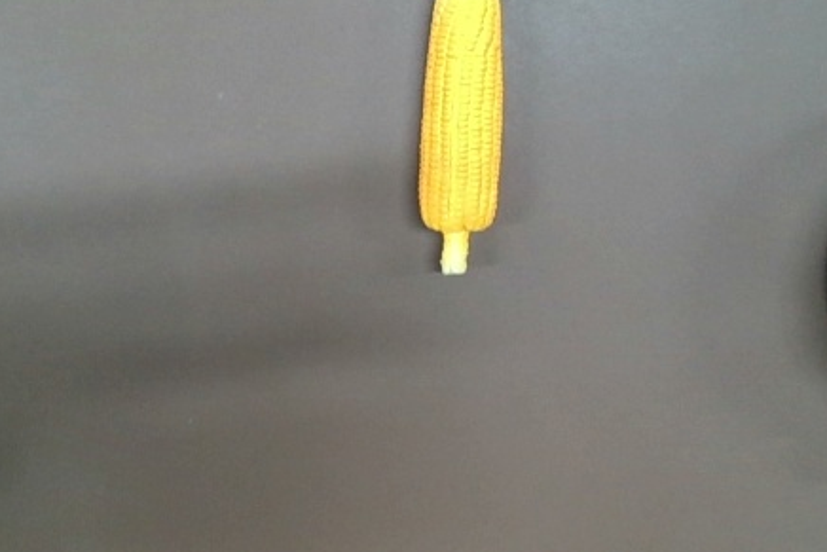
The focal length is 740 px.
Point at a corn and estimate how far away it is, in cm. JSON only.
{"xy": [465, 78], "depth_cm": 44.5}
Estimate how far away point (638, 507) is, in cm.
56.3
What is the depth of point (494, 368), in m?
0.535
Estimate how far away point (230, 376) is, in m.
0.547
